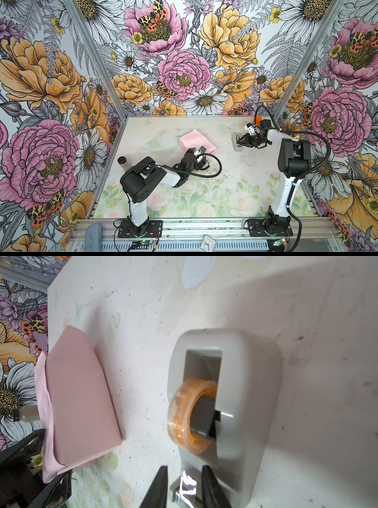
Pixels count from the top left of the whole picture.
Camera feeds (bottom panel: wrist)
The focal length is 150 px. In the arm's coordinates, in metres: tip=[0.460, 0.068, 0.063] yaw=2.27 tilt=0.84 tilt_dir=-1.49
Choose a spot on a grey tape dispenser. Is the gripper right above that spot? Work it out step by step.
Grey tape dispenser: pixel (247, 409)
Going straight down, the gripper lands at: (196, 465)
Error right in the image: about 0.040 m
Error up in the image: about 0.042 m
Image right, in the arm's axes = (cos(yaw), sin(yaw)) = (cos(2.27), sin(2.27)) = (-0.644, 0.765)
Image up, in the arm's axes = (-sin(yaw), cos(yaw)) = (-0.765, -0.644)
Move = error right * image right + error up * image up = 0.040 * (-0.644, 0.765) + 0.042 * (-0.765, -0.644) = (-0.058, 0.004) m
Target = tip + move = (0.460, 0.068) + (-0.058, 0.004) = (0.402, 0.072) m
Length of the move = sqrt((-0.058)^2 + 0.004^2) = 0.058 m
Lined up (within 0.02 m)? 0.058 >= 0.02, so no
